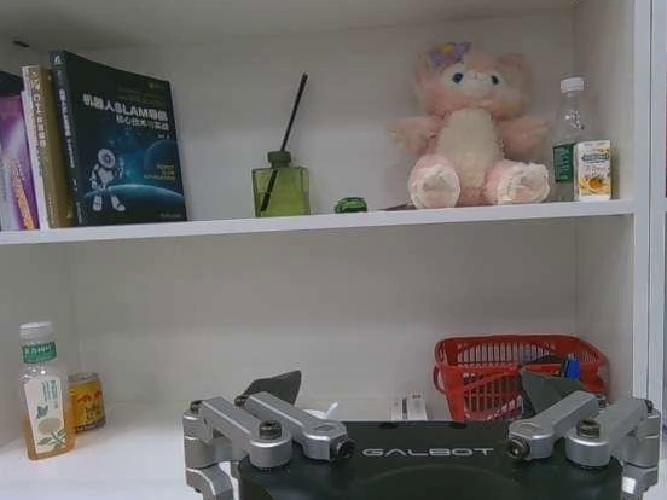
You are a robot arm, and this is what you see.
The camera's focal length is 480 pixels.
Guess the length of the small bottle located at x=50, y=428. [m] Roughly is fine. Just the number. 0.21
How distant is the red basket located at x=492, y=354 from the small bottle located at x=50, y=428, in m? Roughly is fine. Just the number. 0.72
